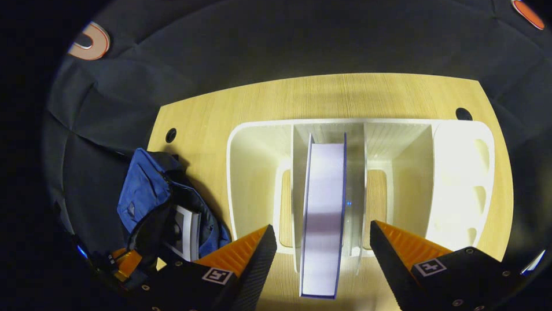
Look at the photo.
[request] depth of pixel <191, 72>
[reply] 0.385 meters
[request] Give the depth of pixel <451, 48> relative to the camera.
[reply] 0.170 meters
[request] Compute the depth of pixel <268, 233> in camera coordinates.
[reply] 0.141 meters
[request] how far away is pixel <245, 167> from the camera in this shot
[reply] 0.264 meters
